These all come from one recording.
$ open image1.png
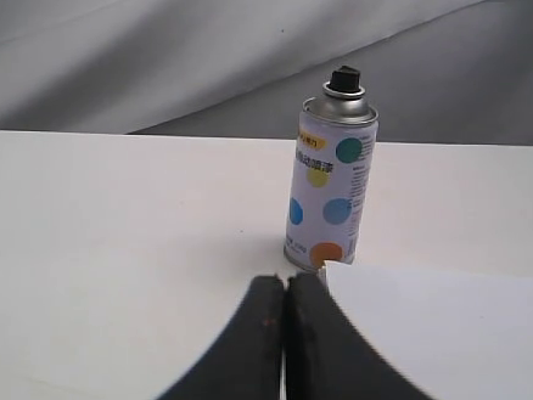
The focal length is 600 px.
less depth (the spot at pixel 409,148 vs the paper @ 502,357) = The paper @ 502,357.
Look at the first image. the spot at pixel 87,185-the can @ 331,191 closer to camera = The can @ 331,191.
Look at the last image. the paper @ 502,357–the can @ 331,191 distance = 16.2cm.
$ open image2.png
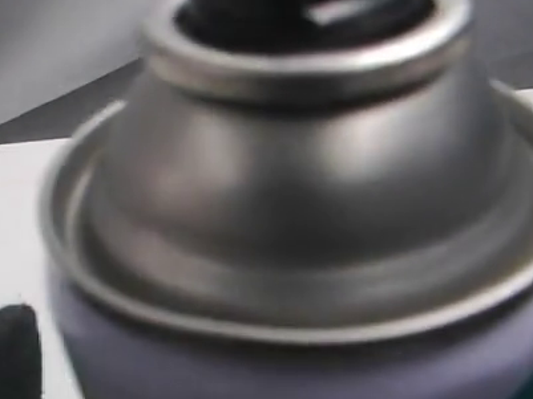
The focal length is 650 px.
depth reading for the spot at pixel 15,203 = 29.9cm.
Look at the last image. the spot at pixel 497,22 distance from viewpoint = 62.1cm.
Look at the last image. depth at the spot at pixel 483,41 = 62.9cm.
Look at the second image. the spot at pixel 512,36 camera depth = 63.1cm.
